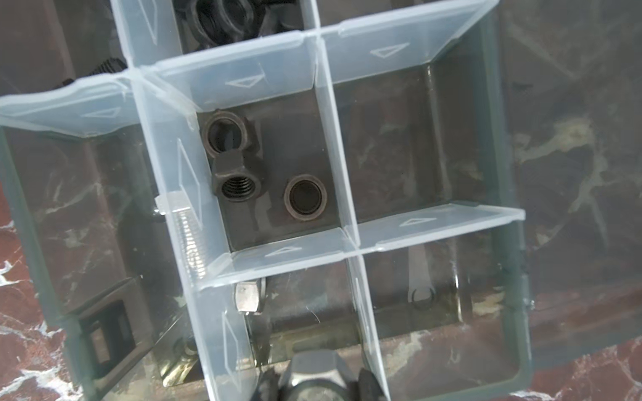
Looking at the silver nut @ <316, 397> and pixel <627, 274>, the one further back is pixel <627, 274>.
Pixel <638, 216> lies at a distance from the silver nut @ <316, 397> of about 0.213m.
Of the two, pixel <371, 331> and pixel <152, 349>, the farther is pixel <152, 349>.
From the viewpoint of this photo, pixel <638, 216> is 0.173m away.
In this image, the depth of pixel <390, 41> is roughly 0.118m.
